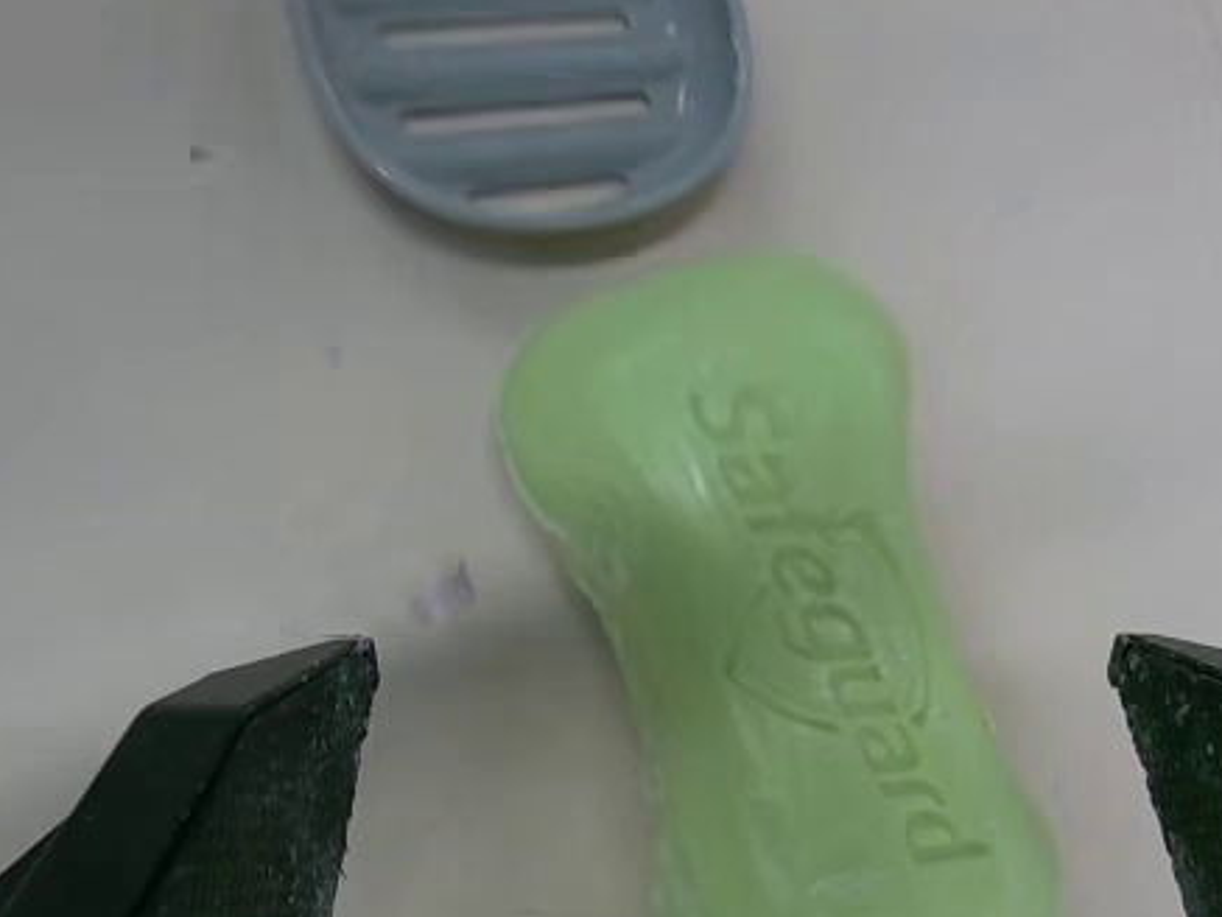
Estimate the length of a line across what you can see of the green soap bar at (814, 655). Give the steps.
Physical span: about 3.7 cm
Edges: (632, 711), (947, 615)
Apparent span = sqrt((947 - 632)^2 + (711 - 615)^2) = 329 px
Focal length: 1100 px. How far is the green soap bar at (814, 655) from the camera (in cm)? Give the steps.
Depth = focal length * physical span / apparent span = 1100 * 3.7 / 329 = 12.4 cm
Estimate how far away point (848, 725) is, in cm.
11.7
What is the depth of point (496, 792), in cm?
11.3
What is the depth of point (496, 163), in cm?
13.5
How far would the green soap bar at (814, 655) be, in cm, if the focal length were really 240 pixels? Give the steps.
Depth = focal length * physical span / apparent span = 240 * 3.7 / 329 = 2.7 cm
